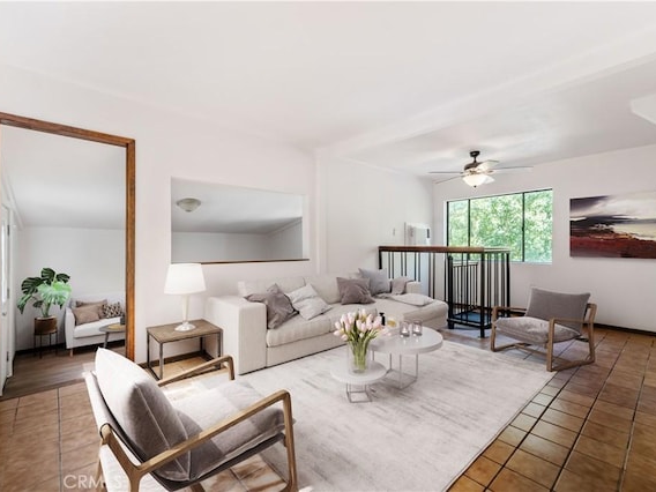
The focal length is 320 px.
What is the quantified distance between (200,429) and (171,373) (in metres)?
2.13

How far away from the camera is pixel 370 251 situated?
5850 mm

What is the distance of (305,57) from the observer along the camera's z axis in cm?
256

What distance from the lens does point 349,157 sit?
5.29 metres

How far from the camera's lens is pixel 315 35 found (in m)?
2.30

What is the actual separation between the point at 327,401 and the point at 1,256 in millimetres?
2997

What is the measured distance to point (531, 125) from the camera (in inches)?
147

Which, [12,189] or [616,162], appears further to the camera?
[616,162]

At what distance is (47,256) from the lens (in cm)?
374

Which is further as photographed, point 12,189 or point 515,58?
point 12,189

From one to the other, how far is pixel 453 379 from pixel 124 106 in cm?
417

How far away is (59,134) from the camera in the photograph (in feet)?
9.95

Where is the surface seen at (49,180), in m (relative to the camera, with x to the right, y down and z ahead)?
(-2.81, -0.66, 3.37)

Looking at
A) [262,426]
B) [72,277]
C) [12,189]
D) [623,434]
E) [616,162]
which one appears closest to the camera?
[262,426]

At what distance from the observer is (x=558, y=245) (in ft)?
17.3

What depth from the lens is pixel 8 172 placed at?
305 centimetres

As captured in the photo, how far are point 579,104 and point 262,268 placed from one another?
4.06m

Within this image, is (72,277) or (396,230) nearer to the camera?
(72,277)

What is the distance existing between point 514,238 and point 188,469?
614 centimetres

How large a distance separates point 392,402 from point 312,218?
120 inches

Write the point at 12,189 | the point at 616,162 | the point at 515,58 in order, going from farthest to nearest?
the point at 616,162 > the point at 12,189 > the point at 515,58

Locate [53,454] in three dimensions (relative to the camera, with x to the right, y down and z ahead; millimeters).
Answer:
(-1697, 1293, 2065)

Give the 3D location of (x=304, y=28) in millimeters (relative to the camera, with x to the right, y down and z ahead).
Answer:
(-159, -1503, 2230)
